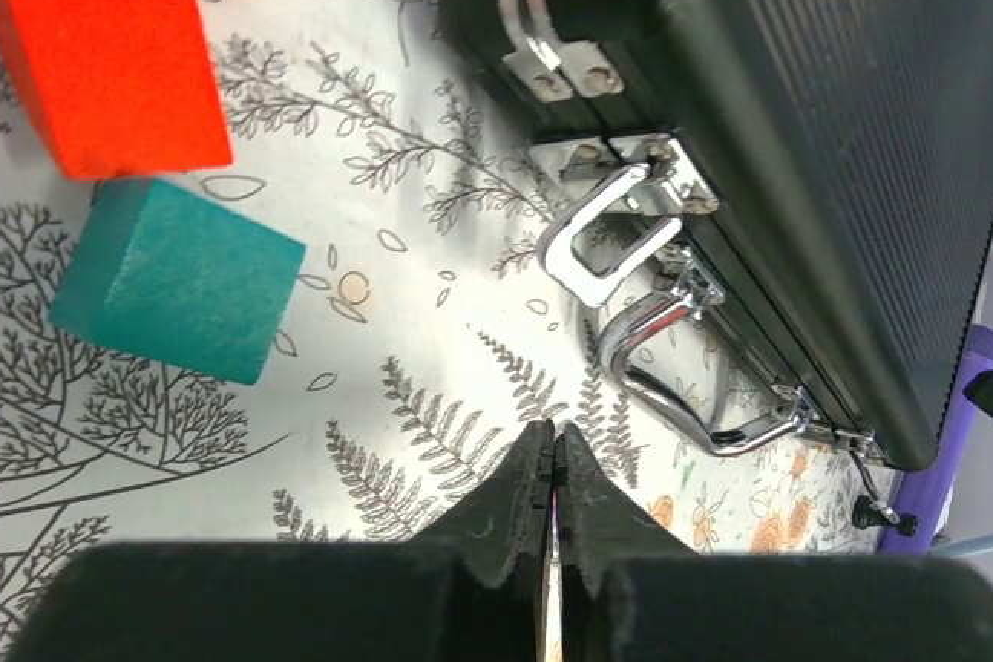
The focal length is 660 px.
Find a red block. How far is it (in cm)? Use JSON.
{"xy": [100, 40], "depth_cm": 9.2}
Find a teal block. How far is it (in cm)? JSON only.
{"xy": [181, 273], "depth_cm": 9.6}
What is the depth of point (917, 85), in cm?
20.9
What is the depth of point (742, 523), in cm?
31.8
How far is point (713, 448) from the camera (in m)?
0.263
